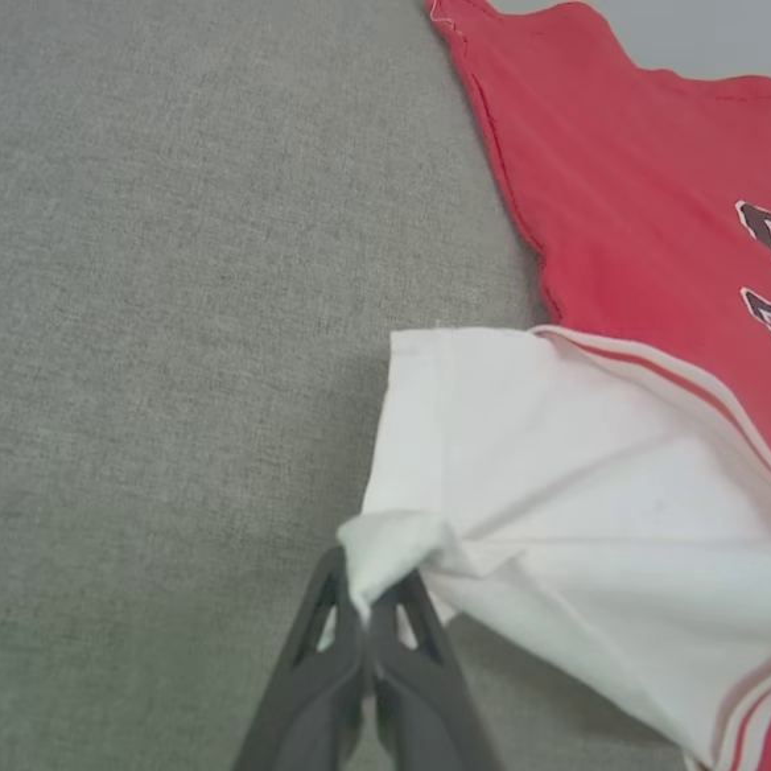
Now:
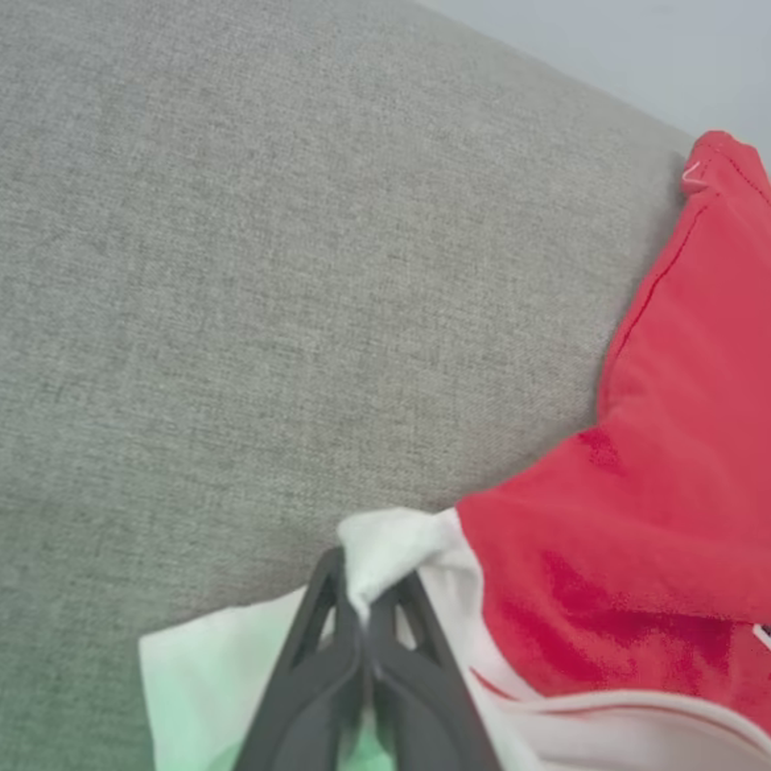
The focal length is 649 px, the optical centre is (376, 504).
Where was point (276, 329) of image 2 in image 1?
[452, 286]
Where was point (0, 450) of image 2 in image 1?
[301, 362]
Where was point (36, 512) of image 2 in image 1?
[327, 398]
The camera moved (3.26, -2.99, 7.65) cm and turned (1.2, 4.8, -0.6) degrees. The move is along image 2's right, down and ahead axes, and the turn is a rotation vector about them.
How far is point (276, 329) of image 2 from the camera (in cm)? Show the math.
Match in image 1: (452, 286)
Lens distortion: small
Corrected for the turn = (452, 286) rotated by (-1.2, -4.8, 0.6) degrees = (399, 303)
Shift in x = 399 − 276 = 123 px
Pixels from centre = 399 − 376 = 23 px
Depth = (focal length × move right − pixels from centre × move ahead) / shift = (649 × 3.26 − 23 × 7.65) / 123 = (2115.74 − 175.95) / 123 = 1939.79 / 123 = 15.8 cm
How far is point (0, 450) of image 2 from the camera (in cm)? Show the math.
Match in image 1: (301, 362)
Lens distortion: small
Corrected for the turn = (301, 362) rotated by (-1.2, -4.8, 0.6) degrees = (247, 373)
Shift in x = 247 − 0 = 247 px
Pixels from centre = 247 − 376 = -129 px
Depth = (focal length × move right − pixels from centre × move ahead) / shift = (649 × 3.26 − (-129) × 7.65) / 247 = (2115.74 − (-986.85)) / 247 = 3102.59 / 247 = 12.6 cm
